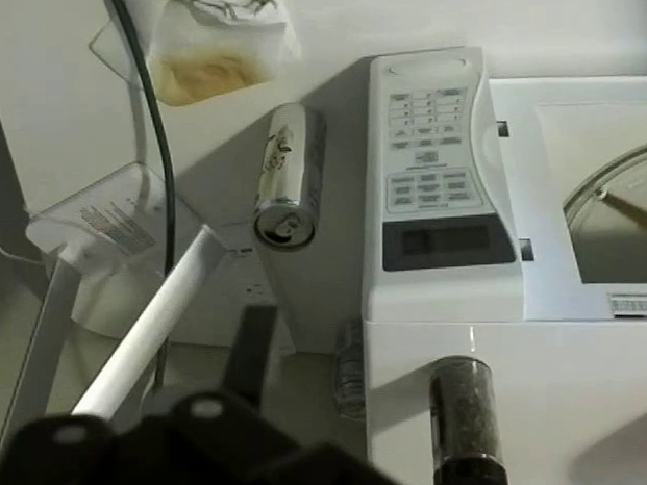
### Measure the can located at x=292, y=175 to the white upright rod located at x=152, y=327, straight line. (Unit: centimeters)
18

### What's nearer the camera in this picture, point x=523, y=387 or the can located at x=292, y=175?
point x=523, y=387

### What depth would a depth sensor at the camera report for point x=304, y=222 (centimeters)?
64

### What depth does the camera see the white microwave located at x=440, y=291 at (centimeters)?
47

